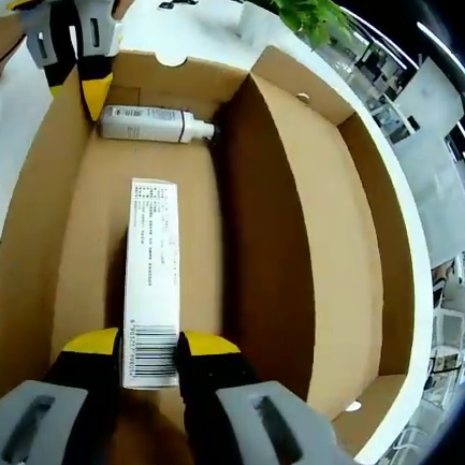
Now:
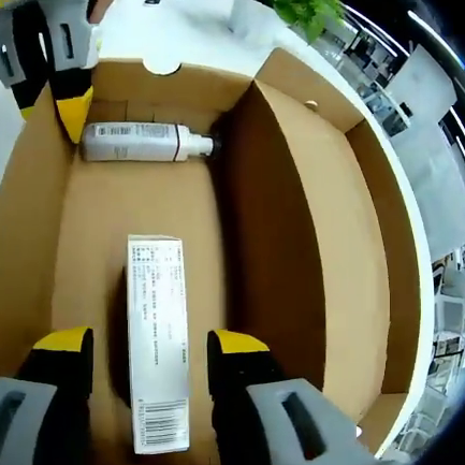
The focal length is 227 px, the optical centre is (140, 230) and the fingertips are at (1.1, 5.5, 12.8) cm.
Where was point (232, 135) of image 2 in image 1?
[230, 123]
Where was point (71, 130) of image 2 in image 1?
[92, 108]
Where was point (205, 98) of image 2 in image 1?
[208, 89]
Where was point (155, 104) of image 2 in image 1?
[164, 92]
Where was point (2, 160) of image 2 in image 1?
[29, 133]
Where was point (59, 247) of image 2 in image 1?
[72, 210]
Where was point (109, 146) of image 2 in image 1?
[123, 125]
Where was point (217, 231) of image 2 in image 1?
[215, 210]
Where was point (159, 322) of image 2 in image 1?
[154, 247]
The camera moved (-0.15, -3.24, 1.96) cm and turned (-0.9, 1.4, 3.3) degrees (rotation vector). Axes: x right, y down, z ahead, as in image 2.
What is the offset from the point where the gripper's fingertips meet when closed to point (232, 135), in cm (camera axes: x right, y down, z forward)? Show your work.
Same point in image 1: (230, 123)
Lens distortion: too large to triangulate
Estimated depth ~ 18.1 cm
Right of the camera ~ 8.3 cm
Down from the camera ~ -8.6 cm
From the fingertips = (right, down, depth) - fingertips = (8.3, -8.6, 18.1) - (1.1, 5.5, 12.8) = (7.2, -14.1, 5.3) cm
Is that point where the fingertips would close? no
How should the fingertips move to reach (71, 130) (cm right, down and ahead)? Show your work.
Same point in image 1: (92, 108)
Lens distortion: too large to triangulate
Estimated depth ~ 16.0 cm
Right of the camera ~ -5.4 cm
Down from the camera ~ -7.8 cm
From the fingertips = (right, down, depth) - fingertips = (-5.4, -7.8, 16.0) - (1.1, 5.5, 12.8) = (-6.5, -13.3, 3.2) cm
Is that point where the fingertips would close? no
